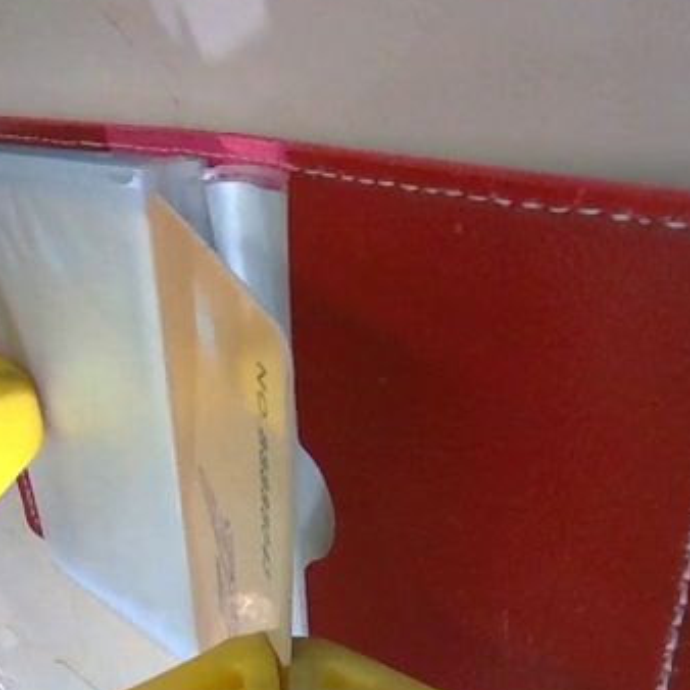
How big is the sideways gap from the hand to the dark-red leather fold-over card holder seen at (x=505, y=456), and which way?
2.5 cm to the right to line up with the dark-red leather fold-over card holder seen at (x=505, y=456).

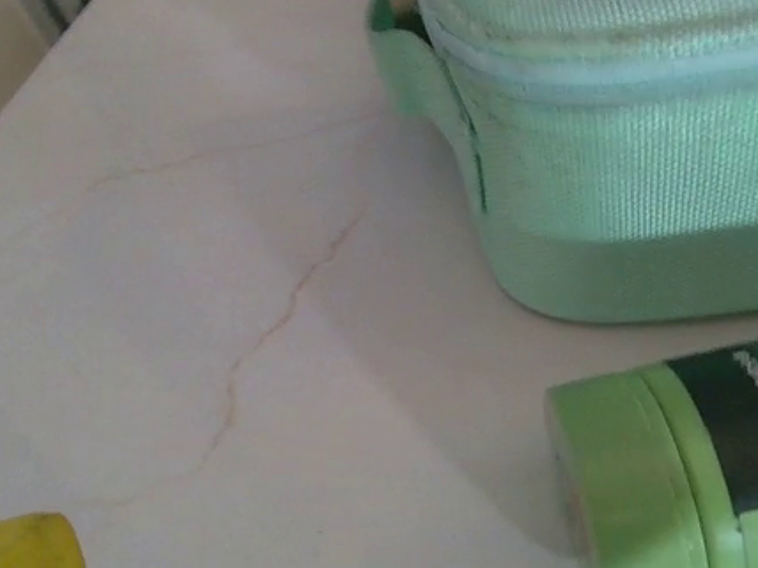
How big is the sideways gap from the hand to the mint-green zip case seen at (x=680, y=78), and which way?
4.8 cm to the right to line up with the mint-green zip case seen at (x=680, y=78).

